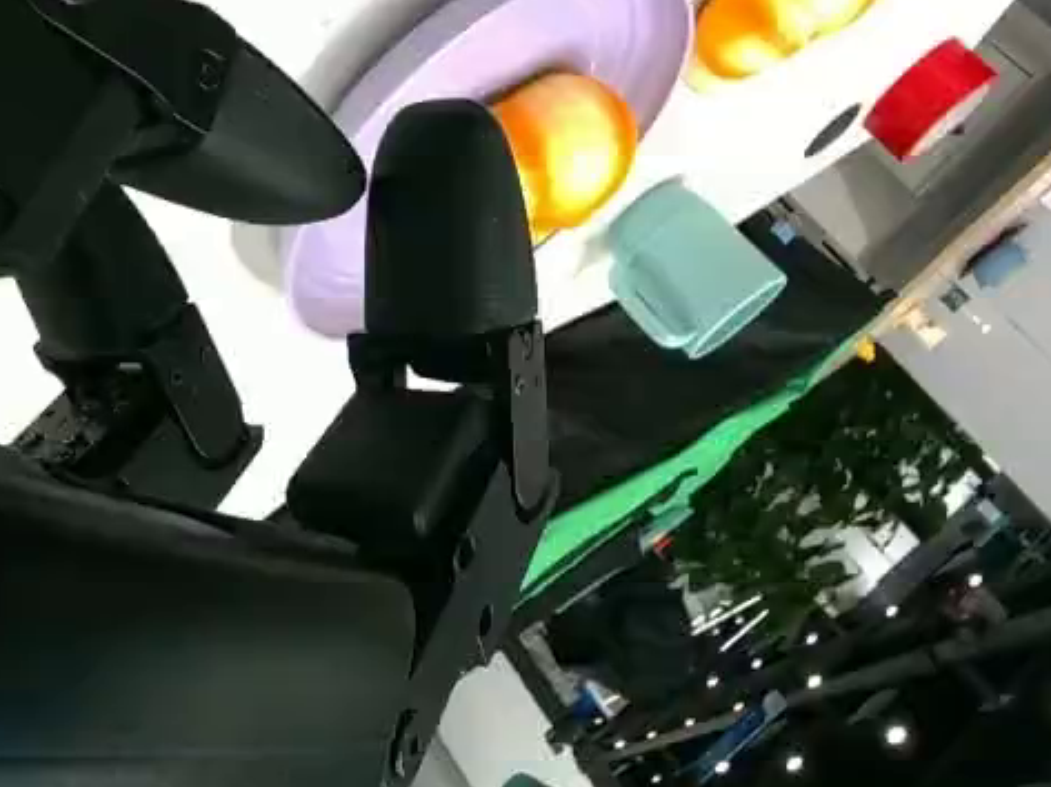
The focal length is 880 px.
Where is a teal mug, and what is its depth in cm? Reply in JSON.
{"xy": [689, 279], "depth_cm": 53.4}
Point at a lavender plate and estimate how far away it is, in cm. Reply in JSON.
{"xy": [601, 14], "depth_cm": 33.4}
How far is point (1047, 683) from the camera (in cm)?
372.8
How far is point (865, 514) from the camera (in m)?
3.80
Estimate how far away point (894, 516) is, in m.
3.77
